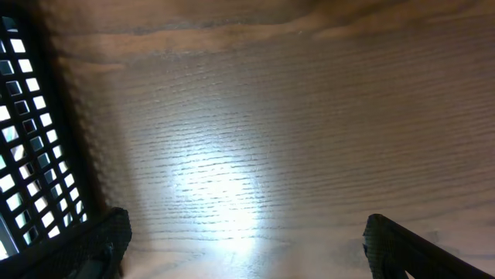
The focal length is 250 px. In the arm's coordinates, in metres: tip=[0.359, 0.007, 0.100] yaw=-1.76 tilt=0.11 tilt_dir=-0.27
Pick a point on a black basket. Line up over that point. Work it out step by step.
Black basket: pixel (22, 155)
Going straight down, the gripper lands at: (244, 137)
Offset right in the picture ≈ -0.141 m
Offset up in the picture ≈ 0.004 m
Picture right, in the arm's axes = (cos(yaw), sin(yaw)) = (cos(-1.76), sin(-1.76)) = (-0.188, -0.982)
Picture up, in the arm's axes = (-sin(yaw), cos(yaw)) = (0.982, -0.188)
Move = offset right × picture right + offset up × picture up = -0.141 × (-0.188, -0.982) + 0.004 × (0.982, -0.188) = (0.030, 0.138) m
Target = tip + move = (0.359, 0.007) + (0.030, 0.138) = (0.389, 0.145) m
Length of the move = √(0.030² + 0.138²) = 0.141 m
Already lined up (within 0.02 m)? 0.141 ≥ 0.02, so no
